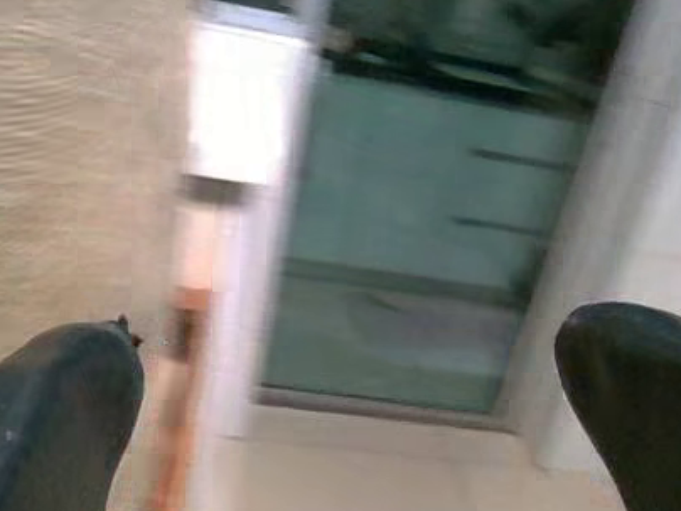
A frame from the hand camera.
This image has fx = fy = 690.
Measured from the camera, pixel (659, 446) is 3.1 inches away.
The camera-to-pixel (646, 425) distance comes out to 3.3 inches.
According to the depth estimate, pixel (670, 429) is 3.1 inches from the camera.
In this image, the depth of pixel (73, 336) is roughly 3.3 inches.
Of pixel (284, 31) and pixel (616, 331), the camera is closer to pixel (616, 331).
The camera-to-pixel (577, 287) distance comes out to 49.2 inches.
